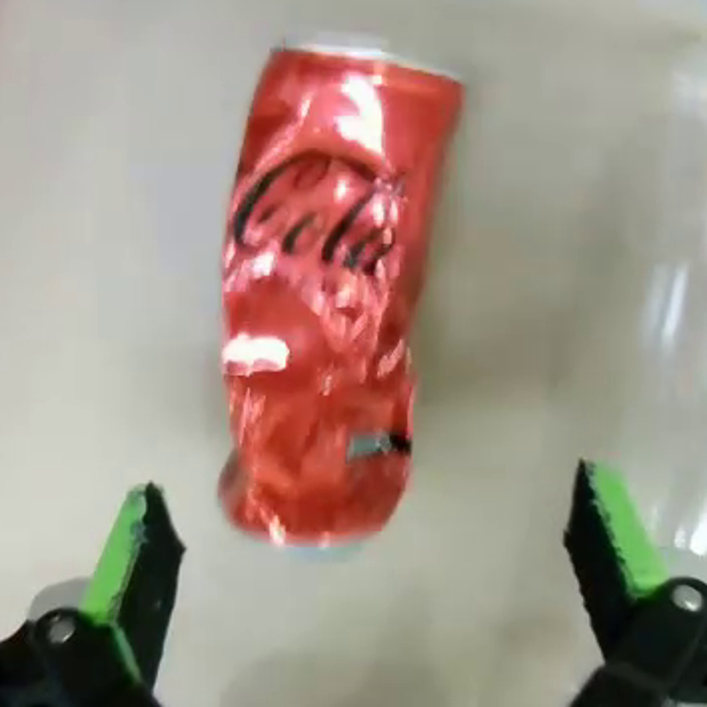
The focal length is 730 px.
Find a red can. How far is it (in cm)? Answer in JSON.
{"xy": [352, 126], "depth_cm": 15.9}
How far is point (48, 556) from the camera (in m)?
0.242
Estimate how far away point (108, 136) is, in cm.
20.8
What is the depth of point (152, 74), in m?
0.203
